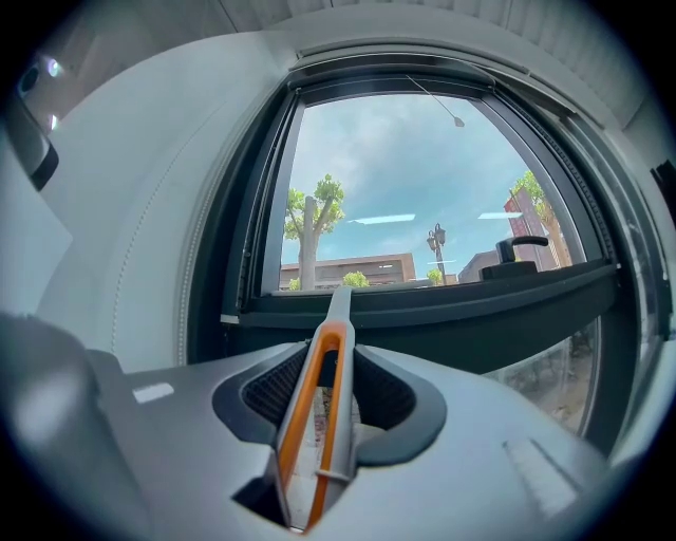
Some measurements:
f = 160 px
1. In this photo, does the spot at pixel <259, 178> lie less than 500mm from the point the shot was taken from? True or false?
true
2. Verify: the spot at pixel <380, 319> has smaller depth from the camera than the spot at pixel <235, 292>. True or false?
true
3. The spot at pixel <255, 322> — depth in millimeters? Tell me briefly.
177mm or so.
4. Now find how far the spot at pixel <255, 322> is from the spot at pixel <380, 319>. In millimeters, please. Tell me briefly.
About 146mm.
